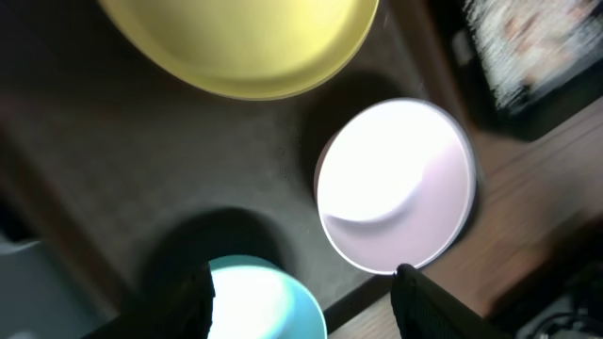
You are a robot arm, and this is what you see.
> Tell me if the gripper is on the right or left side of the light blue bowl located at <267, 307> as shown in the photo.
Right.
> What 3D move in camera directions (left/right, up/down, forward/back) takes the light blue bowl located at <267, 307> to the position of the yellow plate located at <250, 48>?
Left: 0.009 metres; up: 0.190 metres; back: 0.024 metres.
